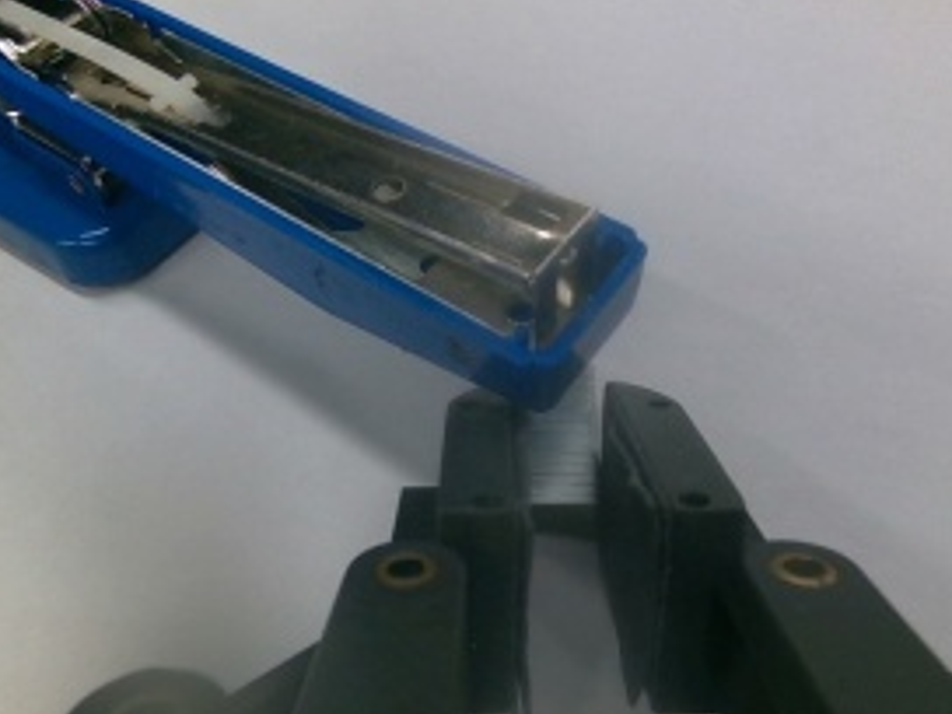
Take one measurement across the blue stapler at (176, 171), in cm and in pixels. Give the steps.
Actual size: about 4.5 cm
Opposite edges: (126, 283), (233, 47)
Size in pixels = sqrt((233 - 126)^2 + (283 - 47)^2) = 259 px
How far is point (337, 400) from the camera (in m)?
0.125
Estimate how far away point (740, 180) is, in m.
0.150
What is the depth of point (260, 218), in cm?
10.2
